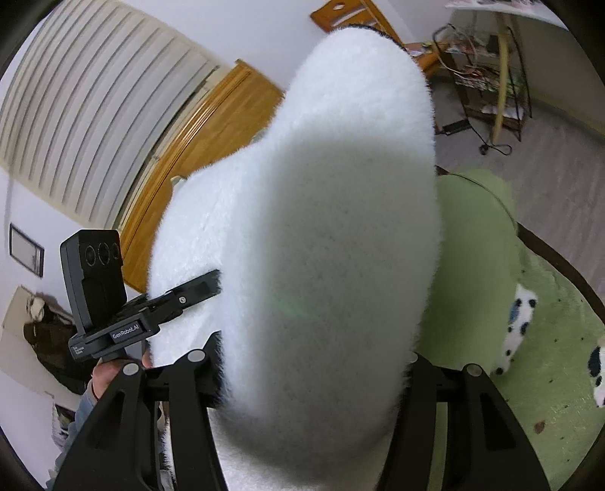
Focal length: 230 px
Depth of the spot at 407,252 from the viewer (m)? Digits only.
0.071
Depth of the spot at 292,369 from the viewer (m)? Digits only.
0.064
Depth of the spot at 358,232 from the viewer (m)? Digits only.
0.068
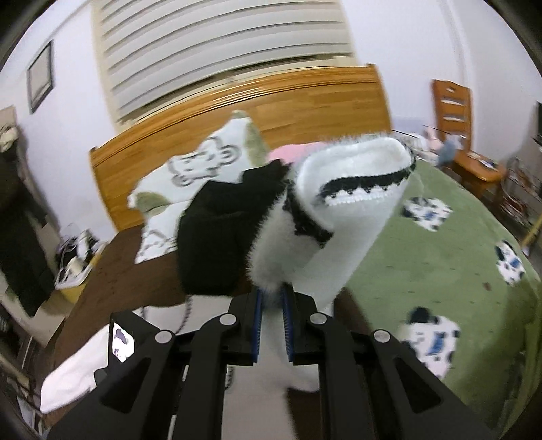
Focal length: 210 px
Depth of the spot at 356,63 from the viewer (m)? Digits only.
0.692
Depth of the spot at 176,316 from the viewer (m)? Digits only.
0.432
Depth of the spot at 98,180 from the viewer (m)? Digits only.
0.797
